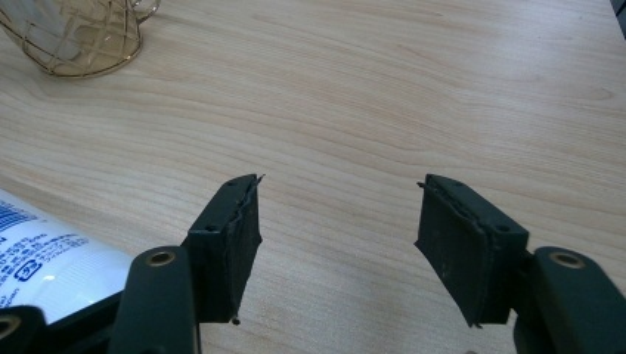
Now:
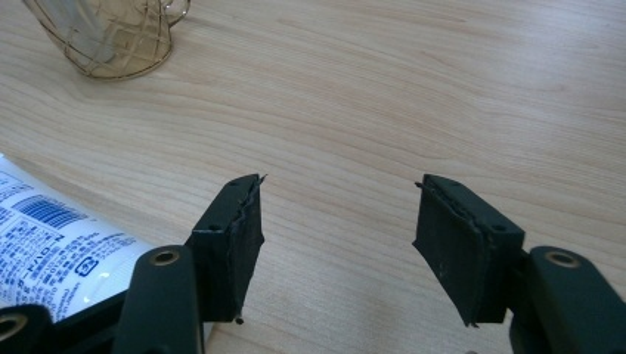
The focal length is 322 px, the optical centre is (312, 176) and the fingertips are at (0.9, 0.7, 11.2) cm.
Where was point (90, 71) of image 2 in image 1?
[52, 68]
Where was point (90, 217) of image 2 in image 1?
[40, 218]
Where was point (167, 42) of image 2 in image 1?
[136, 38]
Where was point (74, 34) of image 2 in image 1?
[31, 28]
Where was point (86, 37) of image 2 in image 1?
[45, 32]
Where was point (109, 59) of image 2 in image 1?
[74, 57]
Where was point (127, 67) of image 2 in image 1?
[93, 64]
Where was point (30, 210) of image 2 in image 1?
out of view
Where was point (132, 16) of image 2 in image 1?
[97, 12]
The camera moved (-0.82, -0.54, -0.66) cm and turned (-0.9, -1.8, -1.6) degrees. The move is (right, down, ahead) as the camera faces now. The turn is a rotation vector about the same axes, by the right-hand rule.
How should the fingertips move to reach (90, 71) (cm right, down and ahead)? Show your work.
In image 1: (52, 68)
Lens distortion: small
Without the rotation = (52, 68) rotated by (0.9, 1.8, 1.6) degrees = (70, 58)
Shift in x = 70 - 90 = -20 px
Pixels from centre = 70 - 312 = -242 px
Depth = (focal length * move right - pixels from centre * move ahead) / shift = (322 * (-0.82) - (-242) * (-0.66)) / (-20) = (-264.04 - 159.72) / (-20) = -423.76 / (-20) = 21.2 cm
Right of the camera: about -14.8 cm
Down from the camera: about -7.0 cm
From the fingertips = (right, down, depth) - fingertips = (-14.8, -7.0, 21.2) - (0.9, 0.7, 11.2) = (-15.7, -7.7, 10.0) cm
Between the fingers? no
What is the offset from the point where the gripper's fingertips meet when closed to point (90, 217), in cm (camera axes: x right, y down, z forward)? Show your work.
In image 1: (40, 218)
Lens distortion: small
Without the rotation = (40, 218) rotated by (0.9, 1.8, 1.6) degrees = (56, 205)
Shift in x = 56 - 90 = -34 px
Pixels from centre = 56 - 312 = -256 px
Depth = (focal length * move right - pixels from centre * move ahead) / shift = (322 * (-0.82) - (-256) * (-0.66)) / (-34) = (-264.04 - 168.96) / (-34) = -433 / (-34) = 12.7 cm
Right of the camera = (x - centre x) * depth / focal length = (90 - 312) * 12.7 / 322 = -8.8 cm
Down from the camera = (y - centre y) * depth / focal length = (217 - 176) * 12.7 / 322 = 1.6 cm
From the fingertips = (right, down, depth) - fingertips = (-8.8, 1.6, 12.7) - (0.9, 0.7, 11.2) = (-9.7, 0.9, 1.5) cm
Between the fingers? no
